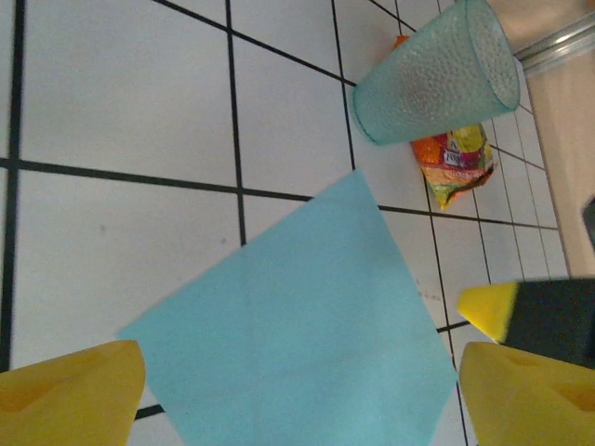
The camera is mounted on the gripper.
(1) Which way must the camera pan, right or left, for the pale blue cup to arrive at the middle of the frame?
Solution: right
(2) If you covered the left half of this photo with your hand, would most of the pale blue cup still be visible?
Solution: yes
